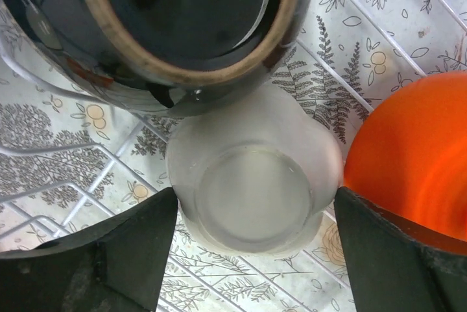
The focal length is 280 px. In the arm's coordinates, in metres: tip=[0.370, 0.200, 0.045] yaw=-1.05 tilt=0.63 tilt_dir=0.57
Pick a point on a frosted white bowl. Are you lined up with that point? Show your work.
Frosted white bowl: at (255, 185)
Going straight down, the gripper lands at: (256, 193)
Offset right in the image: about 0.001 m
Offset up in the image: about 0.014 m
Image right, in the arm's axes = (cos(yaw), sin(yaw)) = (cos(-1.05), sin(-1.05)) = (0.498, -0.867)
Image up, in the arm's axes = (-sin(yaw), cos(yaw)) = (0.867, 0.498)
Move = offset right * image right + offset up * image up = 0.001 * (0.498, -0.867) + 0.014 * (0.867, 0.498) = (0.013, 0.006) m
New position = tip + move = (0.370, 0.200) + (0.013, 0.006) = (0.383, 0.206) m
Distance to move = sqrt(0.013^2 + 0.006^2) = 0.014 m
Lined up (within 0.02 m)? 0.014 < 0.02, so yes
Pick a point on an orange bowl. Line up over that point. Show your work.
Orange bowl: at (447, 156)
Going straight down, the gripper lands at: (256, 193)
Offset right in the image: about 0.080 m
Offset up in the image: about 0.028 m
Image right, in the arm's axes = (cos(yaw), sin(yaw)) = (cos(-1.05), sin(-1.05)) = (0.498, -0.867)
Image up, in the arm's axes = (-sin(yaw), cos(yaw)) = (0.867, 0.498)
Move = offset right * image right + offset up * image up = 0.080 * (0.498, -0.867) + 0.028 * (0.867, 0.498) = (0.064, -0.055) m
New position = tip + move = (0.370, 0.200) + (0.064, -0.055) = (0.434, 0.145) m
Distance to move = sqrt(0.064^2 + (-0.055)^2) = 0.084 m
Lined up already (within 0.02 m)? 0.084 >= 0.02, so no
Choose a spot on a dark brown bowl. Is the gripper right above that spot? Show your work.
Dark brown bowl: at (174, 39)
Going straight down, the gripper lands at: (256, 193)
Offset right in the image: about -0.017 m
Offset up in the image: about 0.066 m
Image right, in the arm's axes = (cos(yaw), sin(yaw)) = (cos(-1.05), sin(-1.05)) = (0.498, -0.867)
Image up, in the arm's axes = (-sin(yaw), cos(yaw)) = (0.867, 0.498)
Move = offset right * image right + offset up * image up = -0.017 * (0.498, -0.867) + 0.066 * (0.867, 0.498) = (0.049, 0.048) m
New position = tip + move = (0.370, 0.200) + (0.049, 0.048) = (0.419, 0.248) m
Distance to move = sqrt(0.049^2 + 0.048^2) = 0.069 m
Lined up (within 0.02 m)? 0.069 >= 0.02, so no
